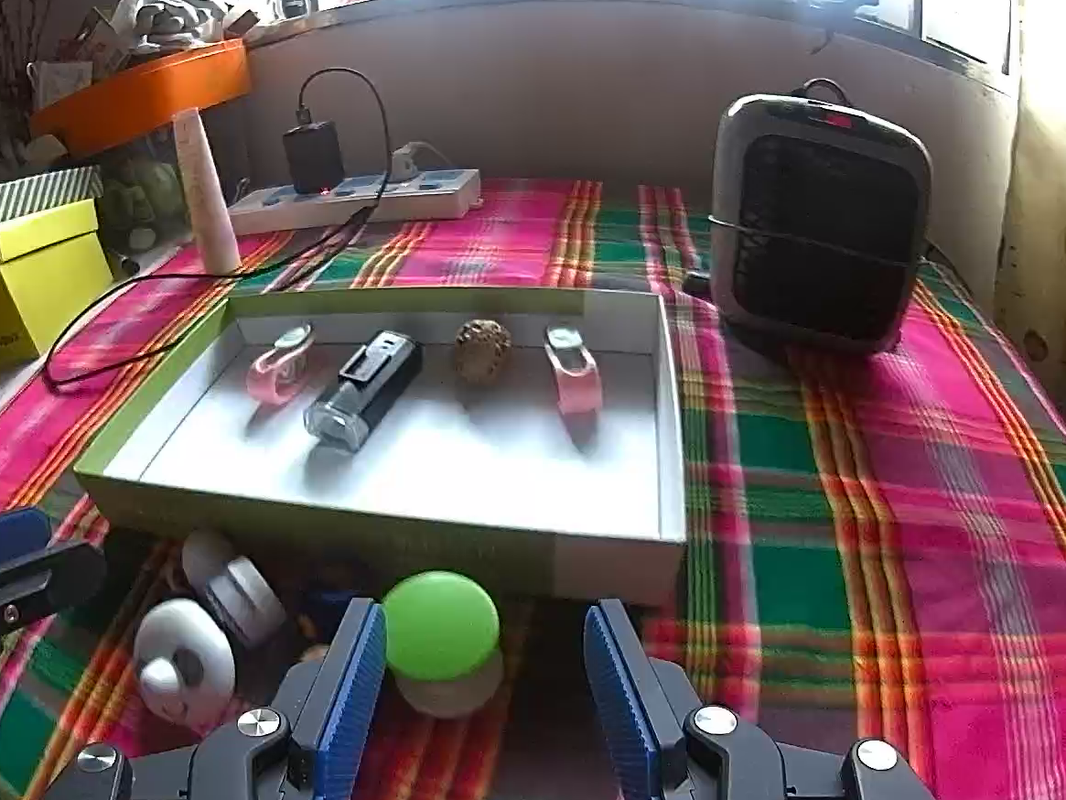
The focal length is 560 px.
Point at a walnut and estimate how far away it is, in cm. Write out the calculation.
Position in the image: (483, 351)
Opposite edges: (483, 318), (483, 383)
Size in the image = 383 - 318 = 65 px
Actual size ≈ 2.9 cm
Distance from the camera = focal length × actual size / size in the image = 560 × 2.9 / 65 = 25.0 cm
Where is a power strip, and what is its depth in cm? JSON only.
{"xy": [357, 198], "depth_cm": 44.3}
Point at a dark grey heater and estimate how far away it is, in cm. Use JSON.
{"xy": [817, 225], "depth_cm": 21.9}
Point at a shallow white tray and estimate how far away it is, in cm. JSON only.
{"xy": [384, 523], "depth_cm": 16.8}
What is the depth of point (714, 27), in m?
0.397
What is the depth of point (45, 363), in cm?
35.2
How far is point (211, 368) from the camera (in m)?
0.286
